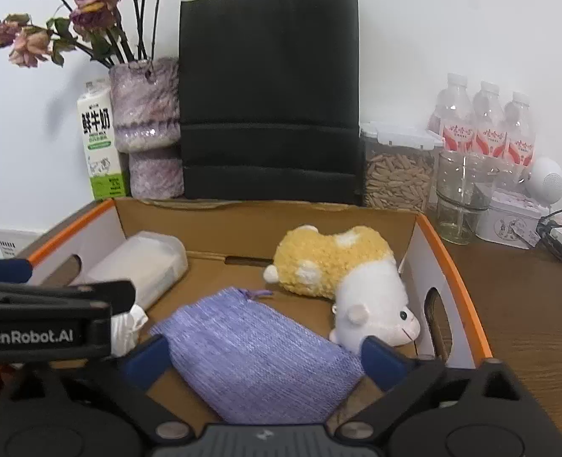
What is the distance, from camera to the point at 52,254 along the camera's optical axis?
9.10 inches

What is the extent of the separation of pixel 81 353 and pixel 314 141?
0.378m

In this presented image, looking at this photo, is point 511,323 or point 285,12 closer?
point 511,323

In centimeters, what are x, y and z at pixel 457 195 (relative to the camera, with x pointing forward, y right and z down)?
(38.7, 24.6, -5.2)

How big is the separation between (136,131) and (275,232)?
0.299 metres

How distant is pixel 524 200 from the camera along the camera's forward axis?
0.379m

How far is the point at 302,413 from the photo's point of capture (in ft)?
0.549

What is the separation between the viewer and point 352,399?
179 millimetres

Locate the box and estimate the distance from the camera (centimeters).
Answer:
[451,272], 19.2 centimeters

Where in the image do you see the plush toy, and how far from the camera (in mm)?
(333,272), 249 mm

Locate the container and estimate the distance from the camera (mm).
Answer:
[139,263], 263 mm

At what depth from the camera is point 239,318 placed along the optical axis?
0.241 m

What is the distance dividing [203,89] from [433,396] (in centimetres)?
44.5

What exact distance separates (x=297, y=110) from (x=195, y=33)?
189mm

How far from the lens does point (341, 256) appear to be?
24.9 centimetres

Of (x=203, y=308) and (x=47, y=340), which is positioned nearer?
(x=47, y=340)

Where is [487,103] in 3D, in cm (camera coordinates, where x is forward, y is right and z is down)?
(40.0, 33.4, -21.4)

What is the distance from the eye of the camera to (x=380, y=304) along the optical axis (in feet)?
0.667

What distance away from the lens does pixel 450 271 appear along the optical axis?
0.193m

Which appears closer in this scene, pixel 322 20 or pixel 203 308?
pixel 203 308

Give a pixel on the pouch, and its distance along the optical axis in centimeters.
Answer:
[261, 361], 20.5 centimeters
